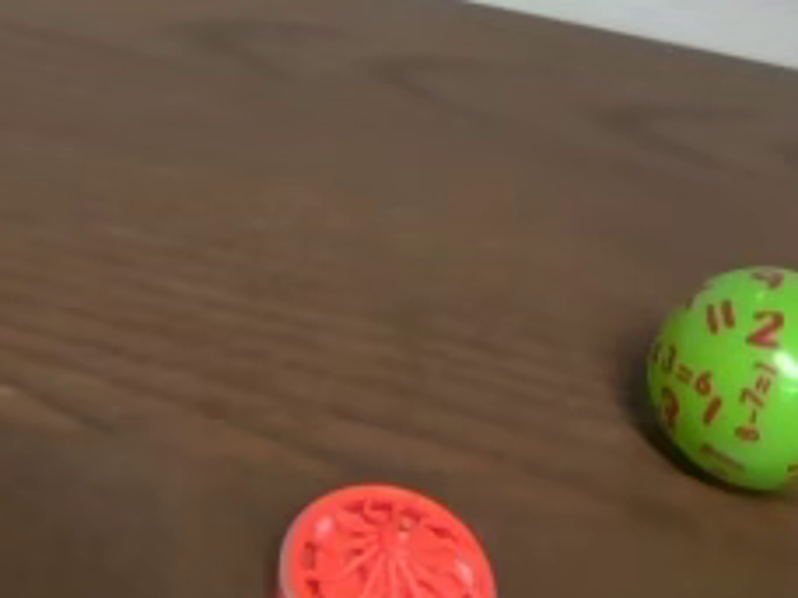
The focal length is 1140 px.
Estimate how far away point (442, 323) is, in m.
0.387
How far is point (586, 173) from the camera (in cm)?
49.3
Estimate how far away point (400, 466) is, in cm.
32.8
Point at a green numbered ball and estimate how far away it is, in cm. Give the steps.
Position in the image: (768, 358)
Edges: (764, 271), (764, 487)
Span in pixels = 487 − 271 = 216 px
Actual span ≈ 6.2 cm
Depth = focal length × actual span / span in pixels = 1140 × 6.2 / 216 = 32.7 cm
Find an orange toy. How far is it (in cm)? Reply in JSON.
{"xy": [386, 596], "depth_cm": 26.2}
